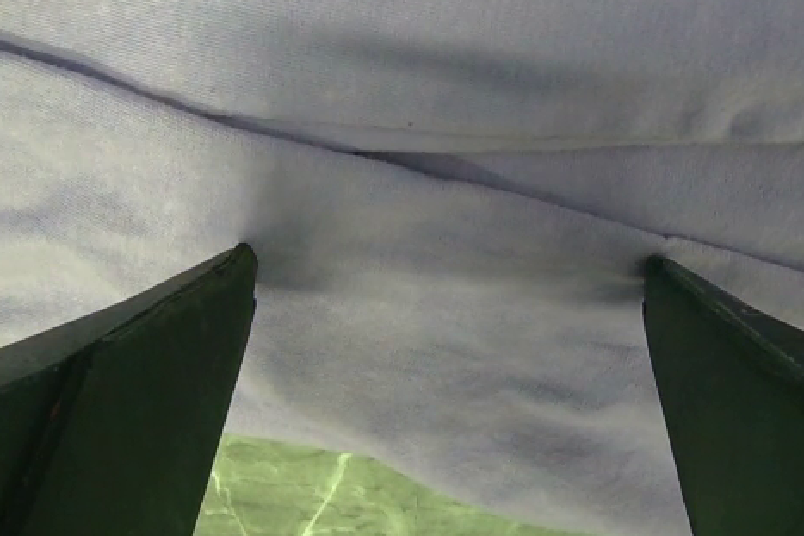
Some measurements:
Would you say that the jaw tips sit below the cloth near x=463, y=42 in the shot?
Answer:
yes
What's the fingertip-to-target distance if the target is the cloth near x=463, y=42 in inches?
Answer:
about 2.0in
